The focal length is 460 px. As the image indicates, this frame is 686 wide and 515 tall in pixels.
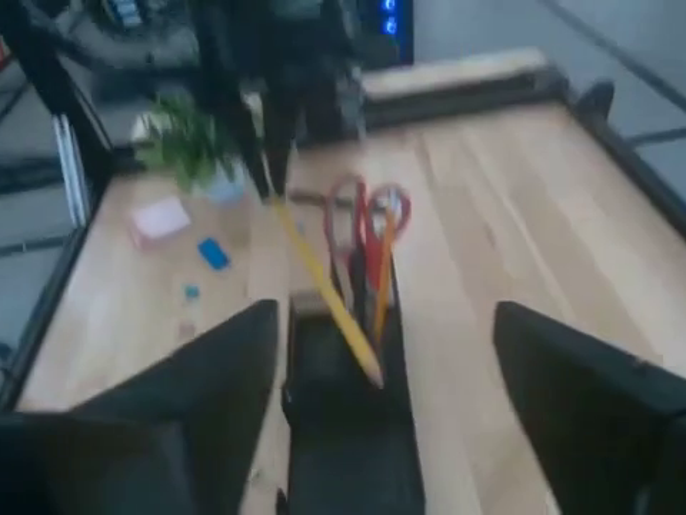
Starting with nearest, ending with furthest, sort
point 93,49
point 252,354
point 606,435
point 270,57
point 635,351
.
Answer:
point 606,435, point 252,354, point 270,57, point 635,351, point 93,49

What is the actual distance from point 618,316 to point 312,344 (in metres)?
0.30

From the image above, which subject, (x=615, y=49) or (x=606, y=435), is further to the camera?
(x=615, y=49)

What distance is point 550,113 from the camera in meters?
0.70

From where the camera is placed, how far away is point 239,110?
0.28 meters

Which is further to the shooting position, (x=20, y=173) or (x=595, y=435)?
(x=20, y=173)

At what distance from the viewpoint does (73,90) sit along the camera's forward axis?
64.7 cm

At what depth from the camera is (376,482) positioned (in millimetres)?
367

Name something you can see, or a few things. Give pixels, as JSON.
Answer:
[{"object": "yellow pencil", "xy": [336, 309]}]

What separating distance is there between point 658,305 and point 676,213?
0.399 ft

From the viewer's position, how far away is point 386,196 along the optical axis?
1.320 feet

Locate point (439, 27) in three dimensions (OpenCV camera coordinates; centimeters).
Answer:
(63.5, -151.1, 305.1)

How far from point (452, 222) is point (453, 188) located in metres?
0.07

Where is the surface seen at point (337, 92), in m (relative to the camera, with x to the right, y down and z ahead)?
(-0.008, -0.248, 0.699)

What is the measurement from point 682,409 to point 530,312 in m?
0.04

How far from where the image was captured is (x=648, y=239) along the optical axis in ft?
1.65

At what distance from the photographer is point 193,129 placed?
559 mm

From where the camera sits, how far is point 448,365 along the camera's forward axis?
43.2 cm
